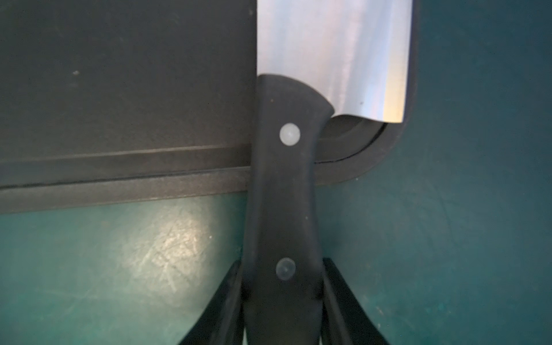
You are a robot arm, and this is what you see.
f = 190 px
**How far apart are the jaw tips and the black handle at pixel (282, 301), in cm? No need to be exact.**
3

